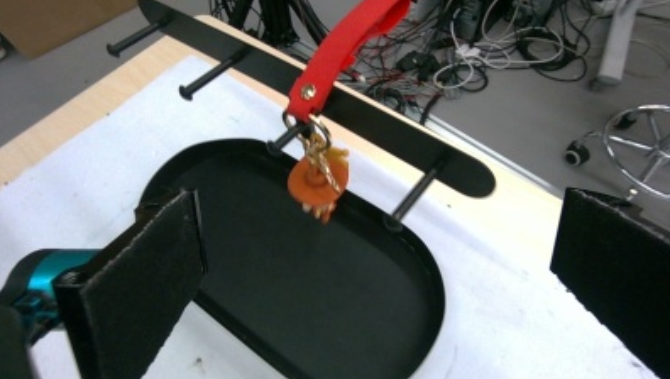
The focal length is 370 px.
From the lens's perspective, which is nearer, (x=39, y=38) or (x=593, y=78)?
(x=593, y=78)

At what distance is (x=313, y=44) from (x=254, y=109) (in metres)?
1.091

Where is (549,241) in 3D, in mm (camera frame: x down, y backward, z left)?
(50, -351, -206)

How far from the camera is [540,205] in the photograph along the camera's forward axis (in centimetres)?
37.3

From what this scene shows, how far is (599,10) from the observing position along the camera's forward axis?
140.7 cm

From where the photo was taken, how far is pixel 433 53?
4.446 ft

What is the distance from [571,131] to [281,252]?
1169mm

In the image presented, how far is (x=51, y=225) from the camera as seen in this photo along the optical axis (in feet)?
1.217

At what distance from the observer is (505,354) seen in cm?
29.0

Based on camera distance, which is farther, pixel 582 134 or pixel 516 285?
pixel 582 134

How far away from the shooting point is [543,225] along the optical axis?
36.0 centimetres

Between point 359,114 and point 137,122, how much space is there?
1.174ft

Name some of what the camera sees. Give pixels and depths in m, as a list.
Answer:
- orange tag [318, 183]: 0.213 m
- black bar [403, 137]: 0.170 m
- red strap [344, 49]: 0.182 m
- black oval tray [259, 322]: 0.309 m

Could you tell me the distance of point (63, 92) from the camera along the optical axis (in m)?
1.337

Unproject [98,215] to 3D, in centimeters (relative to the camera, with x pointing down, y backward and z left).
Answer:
(2.7, -37.4, 24.0)

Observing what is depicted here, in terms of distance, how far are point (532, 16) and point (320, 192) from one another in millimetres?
1502

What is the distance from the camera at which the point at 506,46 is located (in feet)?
4.422

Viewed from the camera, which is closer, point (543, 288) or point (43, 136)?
point (543, 288)
